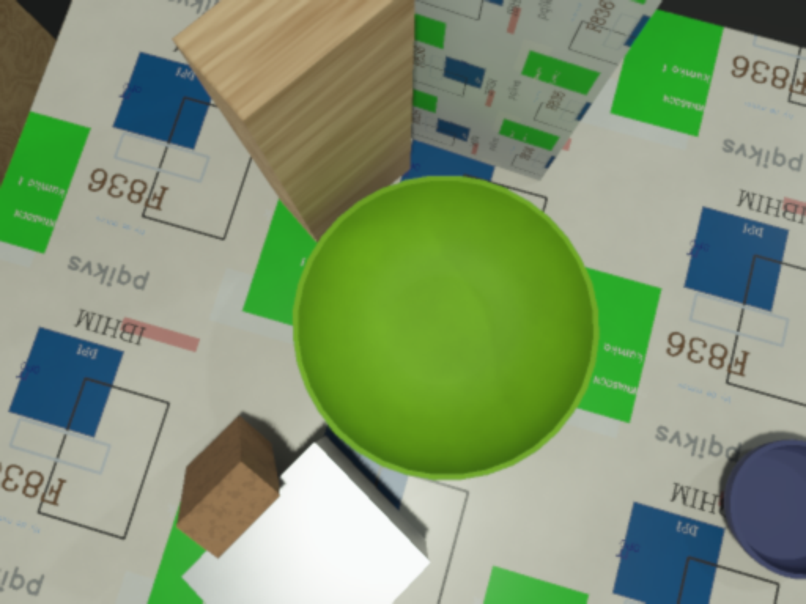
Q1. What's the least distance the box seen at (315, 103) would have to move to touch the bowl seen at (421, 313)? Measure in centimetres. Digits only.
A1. 0.7

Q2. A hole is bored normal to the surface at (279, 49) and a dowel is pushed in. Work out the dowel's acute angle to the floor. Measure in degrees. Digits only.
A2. 90

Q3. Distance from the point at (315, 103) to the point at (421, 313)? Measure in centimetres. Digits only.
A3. 17.8

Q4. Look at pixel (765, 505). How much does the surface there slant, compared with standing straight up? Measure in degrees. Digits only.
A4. 90

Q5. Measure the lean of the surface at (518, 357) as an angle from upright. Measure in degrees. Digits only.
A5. 62

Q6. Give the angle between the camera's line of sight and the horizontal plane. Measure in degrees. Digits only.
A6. 83

